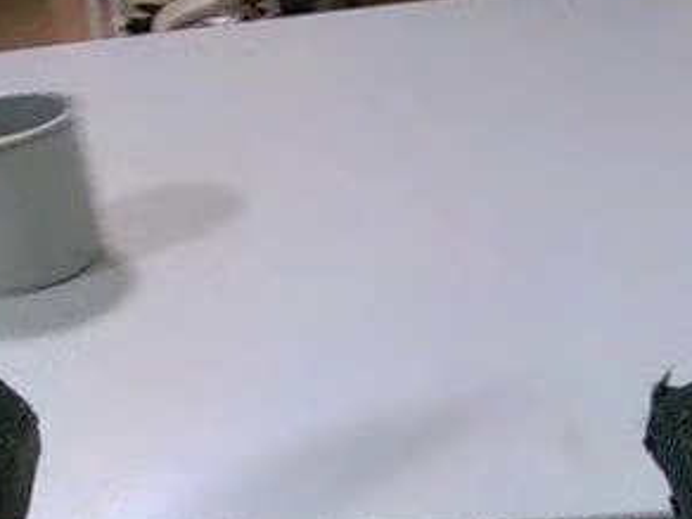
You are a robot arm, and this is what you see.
Need the closer of the surface at (72,292) and the surface at (513,385) to the camera. surface at (513,385)
Distance, the grey mug at (13,186) to the surface at (72,292) in centimetres? Roughly is fine. 6
Between the surface at (214,69) and the surface at (48,155), how far is it in centimetres? Roughly is fine. 38
Estimate depth: the grey mug at (13,186). I need it in centimetres. Roughly is fine. 45
Which is further into the scene, the surface at (126,328) or the surface at (309,399)? surface at (126,328)
From the camera's viewpoint, is the surface at (48,155) closer in than the surface at (214,69)? Return a boolean. true
camera to the surface at (475,22) distance pls
I need it in centimetres. Roughly is fine. 87
